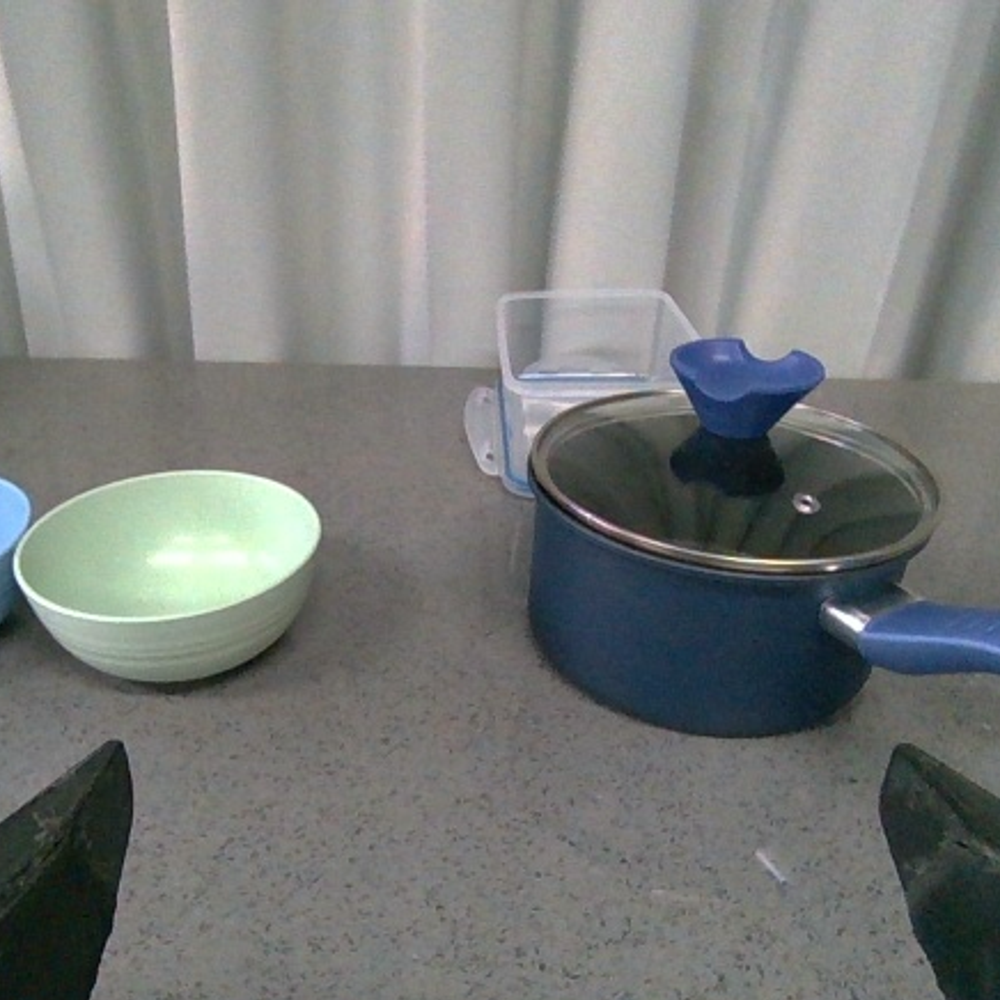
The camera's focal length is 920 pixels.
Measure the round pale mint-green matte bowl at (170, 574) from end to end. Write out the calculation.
Actual size ≈ 12.5 cm
Edge pixels: (17, 576), (310, 576)
Size in pixels = 310 - 17 = 293 px
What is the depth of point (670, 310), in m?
0.665
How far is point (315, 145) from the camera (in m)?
0.711
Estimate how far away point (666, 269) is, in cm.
73.5
